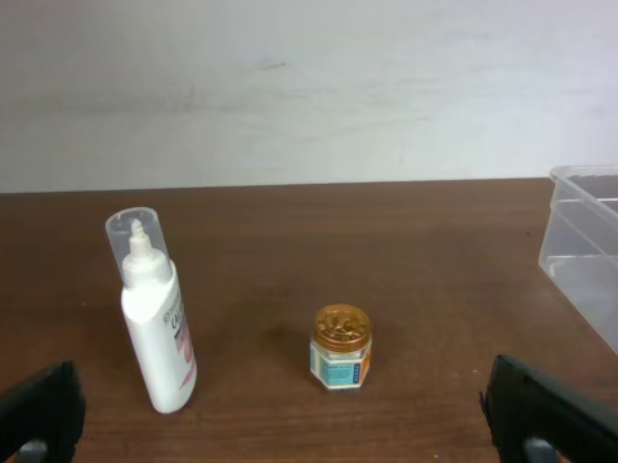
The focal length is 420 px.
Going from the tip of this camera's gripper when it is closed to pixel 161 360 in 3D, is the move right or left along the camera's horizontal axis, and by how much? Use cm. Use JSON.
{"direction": "left", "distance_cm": 8.7}

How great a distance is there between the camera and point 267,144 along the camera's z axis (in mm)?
595

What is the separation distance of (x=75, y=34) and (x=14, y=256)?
0.948 feet

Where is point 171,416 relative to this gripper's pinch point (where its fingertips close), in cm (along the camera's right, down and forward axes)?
(-8.9, 9.4, 18.8)

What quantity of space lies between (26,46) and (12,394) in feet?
2.006

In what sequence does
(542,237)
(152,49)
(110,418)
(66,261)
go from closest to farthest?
(110,418)
(66,261)
(542,237)
(152,49)

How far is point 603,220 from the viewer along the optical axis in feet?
1.087

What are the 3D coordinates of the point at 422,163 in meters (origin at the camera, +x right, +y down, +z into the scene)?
(0.165, -0.099, 0.618)

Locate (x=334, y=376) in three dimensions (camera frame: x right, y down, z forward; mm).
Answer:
(17, 101, 293)

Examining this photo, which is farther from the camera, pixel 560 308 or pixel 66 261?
pixel 66 261

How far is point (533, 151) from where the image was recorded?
0.615m

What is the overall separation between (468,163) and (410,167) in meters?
0.084

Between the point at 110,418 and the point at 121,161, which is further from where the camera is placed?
the point at 121,161

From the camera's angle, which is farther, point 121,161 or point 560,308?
point 121,161

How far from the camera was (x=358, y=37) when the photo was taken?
0.528m

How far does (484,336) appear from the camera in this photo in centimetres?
35.0

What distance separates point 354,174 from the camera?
2.042ft

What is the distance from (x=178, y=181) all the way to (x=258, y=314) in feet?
1.066

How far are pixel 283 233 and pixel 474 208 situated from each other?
0.250m

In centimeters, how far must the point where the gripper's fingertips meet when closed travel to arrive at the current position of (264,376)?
23.3

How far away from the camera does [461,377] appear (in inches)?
12.32

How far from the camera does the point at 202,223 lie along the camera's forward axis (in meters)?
0.526

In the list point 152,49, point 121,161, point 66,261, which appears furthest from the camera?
point 121,161

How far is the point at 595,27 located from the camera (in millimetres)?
535

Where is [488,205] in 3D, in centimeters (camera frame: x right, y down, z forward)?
(23.4, -3.5, 55.9)

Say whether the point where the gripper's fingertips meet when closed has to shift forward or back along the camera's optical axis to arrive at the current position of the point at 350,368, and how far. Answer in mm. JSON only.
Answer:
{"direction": "forward", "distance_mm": 194}

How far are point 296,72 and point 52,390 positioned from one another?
52.5 cm
